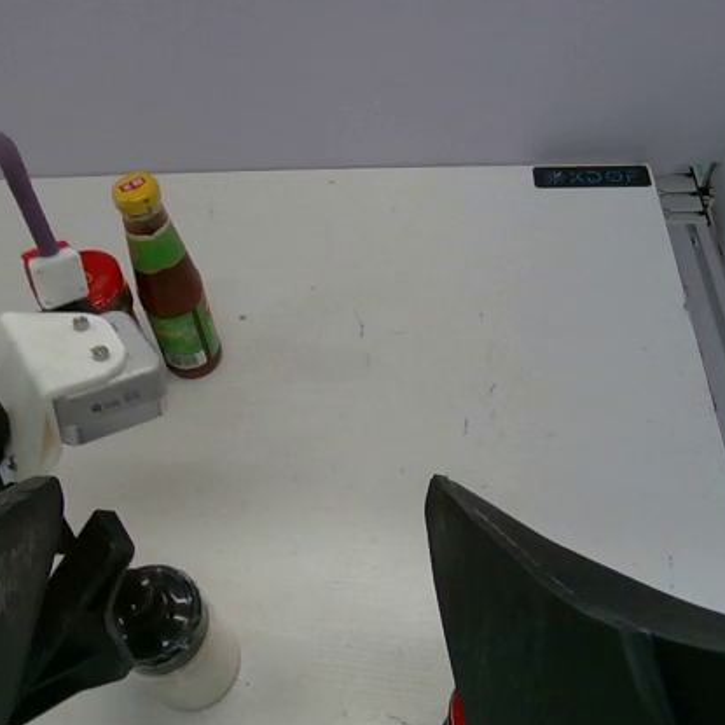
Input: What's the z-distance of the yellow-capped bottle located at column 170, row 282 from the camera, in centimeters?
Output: approx. 51.9 cm
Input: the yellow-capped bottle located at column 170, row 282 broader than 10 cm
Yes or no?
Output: no
